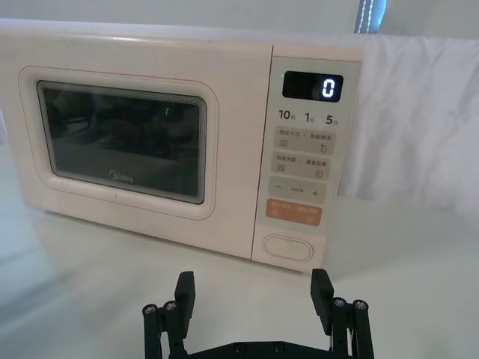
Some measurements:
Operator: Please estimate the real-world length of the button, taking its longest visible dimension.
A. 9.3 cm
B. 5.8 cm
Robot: B
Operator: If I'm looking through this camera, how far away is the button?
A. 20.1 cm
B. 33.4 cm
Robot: B
